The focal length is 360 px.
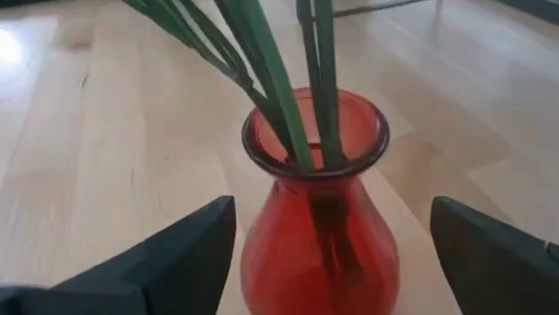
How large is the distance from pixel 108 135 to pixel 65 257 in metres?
0.110

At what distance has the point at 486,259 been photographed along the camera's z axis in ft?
0.255

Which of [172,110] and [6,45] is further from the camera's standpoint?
[6,45]

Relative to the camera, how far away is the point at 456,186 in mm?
218

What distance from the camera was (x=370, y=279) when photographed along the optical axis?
0.434 feet

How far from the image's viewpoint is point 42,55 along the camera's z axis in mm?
407

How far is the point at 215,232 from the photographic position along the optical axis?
0.085 metres

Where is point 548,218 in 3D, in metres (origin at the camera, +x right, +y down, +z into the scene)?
(0.153, 0.035, 0.194)

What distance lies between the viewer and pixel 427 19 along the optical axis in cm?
40.6

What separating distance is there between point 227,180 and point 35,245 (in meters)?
0.113

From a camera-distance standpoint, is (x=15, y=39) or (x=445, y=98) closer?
(x=445, y=98)

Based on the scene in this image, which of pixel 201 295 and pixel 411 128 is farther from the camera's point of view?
pixel 411 128

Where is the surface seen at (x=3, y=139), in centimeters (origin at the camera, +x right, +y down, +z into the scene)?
(-21.3, -1.4, 29.4)

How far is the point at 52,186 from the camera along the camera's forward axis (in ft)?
0.821

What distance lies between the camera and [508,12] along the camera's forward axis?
40.4 centimetres

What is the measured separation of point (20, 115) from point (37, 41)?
0.538 ft

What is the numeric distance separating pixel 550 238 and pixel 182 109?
0.888 feet

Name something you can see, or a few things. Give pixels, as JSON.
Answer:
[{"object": "red vase", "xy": [318, 232]}]
